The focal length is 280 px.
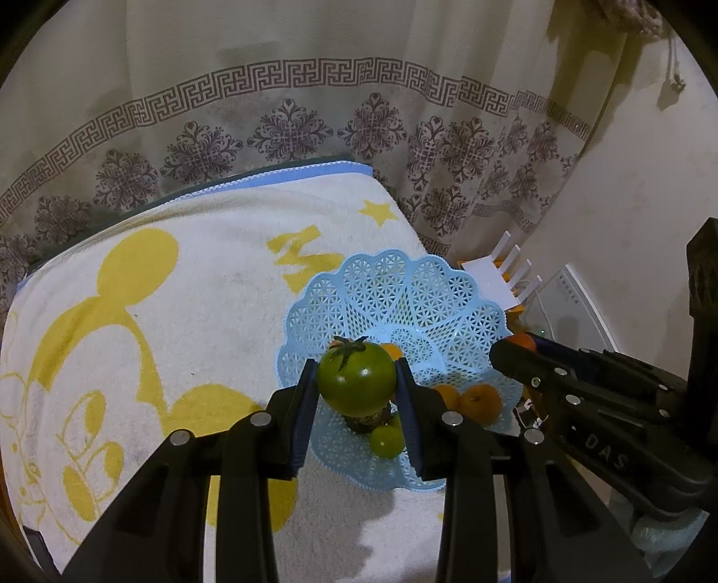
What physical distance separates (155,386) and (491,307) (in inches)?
14.08

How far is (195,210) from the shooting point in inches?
13.54

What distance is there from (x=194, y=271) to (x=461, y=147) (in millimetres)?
497

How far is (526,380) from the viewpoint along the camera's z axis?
0.12m

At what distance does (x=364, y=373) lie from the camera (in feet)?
0.34

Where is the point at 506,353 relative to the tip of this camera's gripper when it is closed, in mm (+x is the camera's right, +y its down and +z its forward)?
(84, -2, 5)

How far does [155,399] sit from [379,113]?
54.8 cm

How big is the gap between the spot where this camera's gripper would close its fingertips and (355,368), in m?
0.03

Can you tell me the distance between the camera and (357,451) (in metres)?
0.20

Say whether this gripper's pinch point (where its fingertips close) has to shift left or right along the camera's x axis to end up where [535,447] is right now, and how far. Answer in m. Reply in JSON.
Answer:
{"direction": "right", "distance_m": 0.052}

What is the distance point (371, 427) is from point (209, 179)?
1.530ft

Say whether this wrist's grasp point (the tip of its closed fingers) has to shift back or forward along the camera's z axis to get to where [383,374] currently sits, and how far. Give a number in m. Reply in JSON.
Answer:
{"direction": "back", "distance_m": 0.025}

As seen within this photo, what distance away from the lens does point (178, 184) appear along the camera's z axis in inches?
15.22

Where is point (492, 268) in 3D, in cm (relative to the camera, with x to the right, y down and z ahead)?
(50.2, -10.1, 93.7)

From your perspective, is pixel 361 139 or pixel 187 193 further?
pixel 361 139

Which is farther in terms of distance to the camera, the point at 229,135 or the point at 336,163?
the point at 336,163

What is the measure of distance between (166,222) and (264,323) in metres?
0.25

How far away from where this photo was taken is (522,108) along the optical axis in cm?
46.7

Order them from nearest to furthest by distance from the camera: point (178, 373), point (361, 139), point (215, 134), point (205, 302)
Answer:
point (178, 373)
point (205, 302)
point (215, 134)
point (361, 139)

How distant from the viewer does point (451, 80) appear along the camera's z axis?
289 mm

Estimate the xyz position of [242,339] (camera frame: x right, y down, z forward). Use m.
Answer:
(-0.116, 0.045, 0.262)

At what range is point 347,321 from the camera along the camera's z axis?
0.27 meters

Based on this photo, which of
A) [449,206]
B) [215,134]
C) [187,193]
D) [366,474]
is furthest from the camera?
[449,206]

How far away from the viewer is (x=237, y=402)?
23.2cm

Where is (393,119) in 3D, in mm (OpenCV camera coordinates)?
(68, -325, 431)

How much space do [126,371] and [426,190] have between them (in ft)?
1.79

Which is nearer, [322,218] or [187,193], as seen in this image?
[322,218]
